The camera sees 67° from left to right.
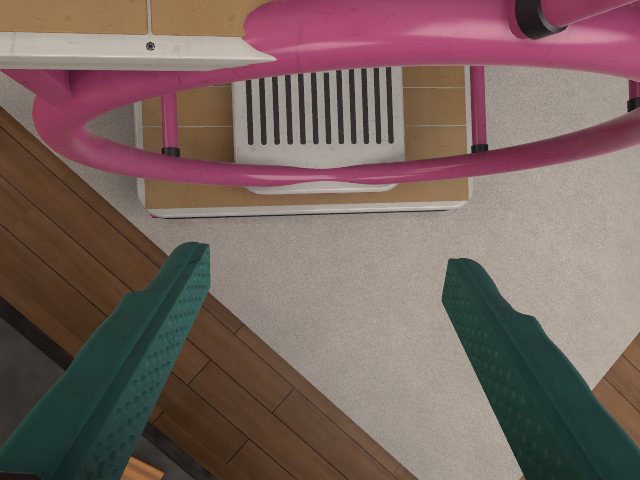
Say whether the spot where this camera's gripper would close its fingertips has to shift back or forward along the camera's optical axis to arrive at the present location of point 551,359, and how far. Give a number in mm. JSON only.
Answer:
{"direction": "back", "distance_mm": 57}

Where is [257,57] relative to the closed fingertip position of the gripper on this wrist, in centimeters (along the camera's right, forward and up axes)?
(-4.3, 14.0, 12.7)

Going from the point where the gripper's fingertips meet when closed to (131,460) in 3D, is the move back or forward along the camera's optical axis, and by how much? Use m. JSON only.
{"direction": "forward", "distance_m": 0.403}

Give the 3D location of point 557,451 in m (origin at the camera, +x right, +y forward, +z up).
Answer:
(0.043, 0.088, -0.039)

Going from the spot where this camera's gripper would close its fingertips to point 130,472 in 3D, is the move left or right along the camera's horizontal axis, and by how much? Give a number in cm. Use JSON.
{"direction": "left", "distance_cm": 22.6}

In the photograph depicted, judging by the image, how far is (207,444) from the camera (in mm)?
1293

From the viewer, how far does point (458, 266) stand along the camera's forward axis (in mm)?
159

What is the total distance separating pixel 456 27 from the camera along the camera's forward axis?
29.4 cm

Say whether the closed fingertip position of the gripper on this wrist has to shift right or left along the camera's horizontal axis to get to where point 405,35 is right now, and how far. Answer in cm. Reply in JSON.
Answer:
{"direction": "right", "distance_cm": 4.9}

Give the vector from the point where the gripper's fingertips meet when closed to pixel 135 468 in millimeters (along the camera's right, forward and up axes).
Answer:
(-221, 403, -259)

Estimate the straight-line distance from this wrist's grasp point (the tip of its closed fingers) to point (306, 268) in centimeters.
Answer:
115.2

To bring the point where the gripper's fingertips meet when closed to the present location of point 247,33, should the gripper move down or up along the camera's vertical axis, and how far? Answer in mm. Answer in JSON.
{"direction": "up", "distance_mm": 141}

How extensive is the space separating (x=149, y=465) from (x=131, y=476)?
23mm

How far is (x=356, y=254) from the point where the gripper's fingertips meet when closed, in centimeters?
117.3

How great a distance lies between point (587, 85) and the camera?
143.3 centimetres

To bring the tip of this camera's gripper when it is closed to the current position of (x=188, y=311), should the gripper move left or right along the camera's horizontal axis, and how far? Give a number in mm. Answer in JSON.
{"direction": "left", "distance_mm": 41}

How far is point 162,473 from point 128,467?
40mm

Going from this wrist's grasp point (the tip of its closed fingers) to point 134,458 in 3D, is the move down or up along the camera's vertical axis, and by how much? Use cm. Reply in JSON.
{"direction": "down", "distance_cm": 24.7}

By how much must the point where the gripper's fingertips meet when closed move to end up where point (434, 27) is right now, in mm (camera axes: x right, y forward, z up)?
(67, 125, 140)

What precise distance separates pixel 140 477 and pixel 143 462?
0.057 feet
